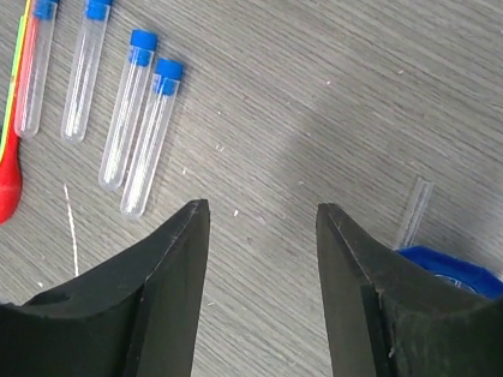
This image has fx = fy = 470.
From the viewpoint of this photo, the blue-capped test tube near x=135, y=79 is 9.6 inches away.
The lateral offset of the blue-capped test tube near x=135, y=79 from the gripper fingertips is 2.6 inches to the left.
